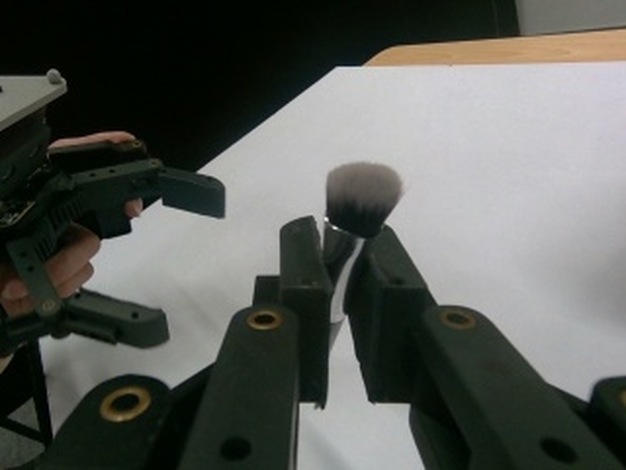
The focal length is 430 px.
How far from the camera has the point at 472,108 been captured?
0.38 metres

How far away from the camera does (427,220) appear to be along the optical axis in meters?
0.30

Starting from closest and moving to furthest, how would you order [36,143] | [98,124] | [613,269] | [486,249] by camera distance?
[36,143]
[613,269]
[486,249]
[98,124]

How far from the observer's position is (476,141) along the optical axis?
0.34 m

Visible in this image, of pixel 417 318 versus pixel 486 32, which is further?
pixel 486 32

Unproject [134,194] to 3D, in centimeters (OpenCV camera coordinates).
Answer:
(-10.2, -2.3, 23.7)

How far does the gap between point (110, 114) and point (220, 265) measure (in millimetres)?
855

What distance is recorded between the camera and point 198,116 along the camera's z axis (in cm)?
116.1

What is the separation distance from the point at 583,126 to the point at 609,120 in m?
0.01

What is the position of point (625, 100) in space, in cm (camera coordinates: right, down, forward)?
(21.8, -9.4, 30.7)

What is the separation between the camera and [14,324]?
0.16m

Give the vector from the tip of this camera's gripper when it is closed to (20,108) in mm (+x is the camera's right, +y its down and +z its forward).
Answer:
(-125, -59, 57)

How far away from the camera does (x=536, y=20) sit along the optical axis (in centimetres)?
163.0

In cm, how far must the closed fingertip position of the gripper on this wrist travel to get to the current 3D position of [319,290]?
3.5

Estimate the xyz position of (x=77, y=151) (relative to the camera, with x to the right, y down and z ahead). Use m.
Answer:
(-0.131, -0.046, 0.229)

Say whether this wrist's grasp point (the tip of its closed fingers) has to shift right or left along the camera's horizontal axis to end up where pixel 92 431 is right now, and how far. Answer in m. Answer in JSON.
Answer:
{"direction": "left", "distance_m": 0.031}

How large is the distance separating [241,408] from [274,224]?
324 millimetres

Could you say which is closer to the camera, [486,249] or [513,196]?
[486,249]

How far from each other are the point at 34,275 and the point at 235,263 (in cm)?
19.1

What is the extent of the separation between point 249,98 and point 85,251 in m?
1.08

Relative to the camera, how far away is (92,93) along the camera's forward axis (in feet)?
3.26

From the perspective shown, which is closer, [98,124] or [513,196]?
[513,196]

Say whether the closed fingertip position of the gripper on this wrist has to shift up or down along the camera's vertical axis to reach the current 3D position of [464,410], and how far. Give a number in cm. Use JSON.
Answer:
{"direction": "down", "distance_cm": 1.7}

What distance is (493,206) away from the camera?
0.28 meters

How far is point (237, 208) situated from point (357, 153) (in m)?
0.13

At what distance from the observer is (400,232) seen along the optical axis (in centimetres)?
30.2

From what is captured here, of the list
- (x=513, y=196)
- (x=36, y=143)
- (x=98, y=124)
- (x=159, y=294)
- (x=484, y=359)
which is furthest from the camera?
(x=98, y=124)
